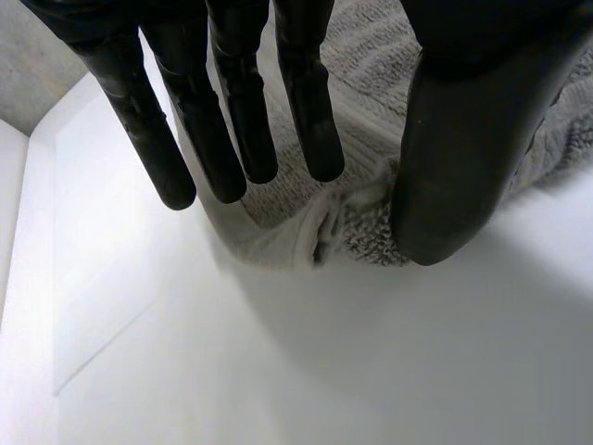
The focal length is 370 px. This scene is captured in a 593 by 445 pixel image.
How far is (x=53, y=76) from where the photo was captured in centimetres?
55.8

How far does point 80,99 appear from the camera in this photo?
1.711 feet

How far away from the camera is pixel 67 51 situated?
0.549 m

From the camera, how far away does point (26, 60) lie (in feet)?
1.751

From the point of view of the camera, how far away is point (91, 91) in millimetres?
517

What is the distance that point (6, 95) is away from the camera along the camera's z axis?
1.797 ft

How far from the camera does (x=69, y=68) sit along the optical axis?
561 millimetres
